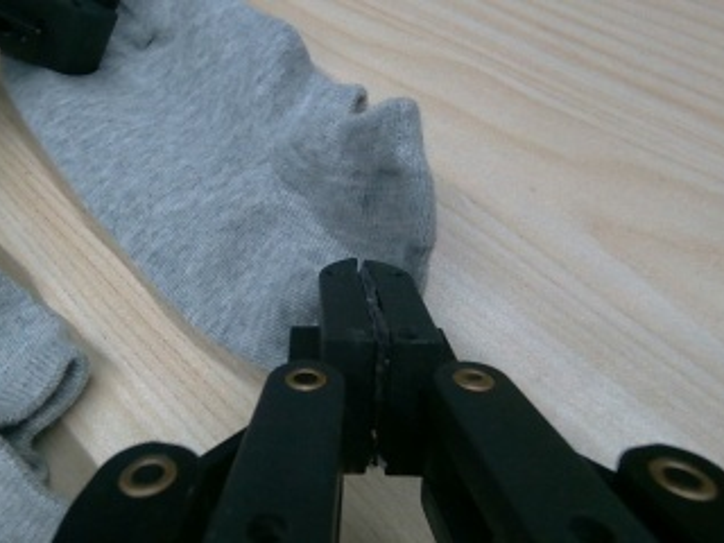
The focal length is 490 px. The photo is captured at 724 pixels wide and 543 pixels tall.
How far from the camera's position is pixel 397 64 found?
15.6 cm

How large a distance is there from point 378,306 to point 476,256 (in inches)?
1.92

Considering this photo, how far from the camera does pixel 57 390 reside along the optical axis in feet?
0.34

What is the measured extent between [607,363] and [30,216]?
153 millimetres

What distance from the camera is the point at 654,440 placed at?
0.11 m

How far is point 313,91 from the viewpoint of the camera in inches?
5.27

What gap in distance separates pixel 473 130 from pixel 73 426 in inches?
5.05

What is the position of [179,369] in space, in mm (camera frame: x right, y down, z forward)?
(-43, 23, 111)

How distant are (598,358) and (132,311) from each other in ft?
0.36

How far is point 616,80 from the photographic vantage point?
0.15 meters

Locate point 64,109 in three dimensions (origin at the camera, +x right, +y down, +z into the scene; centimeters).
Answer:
(-8.8, -4.8, 13.8)

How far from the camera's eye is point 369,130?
0.323 feet

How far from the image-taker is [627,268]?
124 mm

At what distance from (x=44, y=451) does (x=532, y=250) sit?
0.404 ft

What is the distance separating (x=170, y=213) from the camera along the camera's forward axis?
0.11 meters

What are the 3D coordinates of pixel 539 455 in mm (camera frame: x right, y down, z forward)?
(20, 21, 57)

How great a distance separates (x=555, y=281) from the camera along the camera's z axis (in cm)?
12.2

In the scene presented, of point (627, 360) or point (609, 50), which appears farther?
point (609, 50)

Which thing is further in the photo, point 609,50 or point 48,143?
point 609,50

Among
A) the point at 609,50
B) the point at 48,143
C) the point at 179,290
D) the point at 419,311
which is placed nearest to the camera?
the point at 419,311

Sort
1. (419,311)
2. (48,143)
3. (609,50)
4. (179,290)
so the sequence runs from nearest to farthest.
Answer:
(419,311)
(179,290)
(48,143)
(609,50)

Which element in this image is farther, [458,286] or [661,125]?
[661,125]

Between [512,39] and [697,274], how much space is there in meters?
0.09
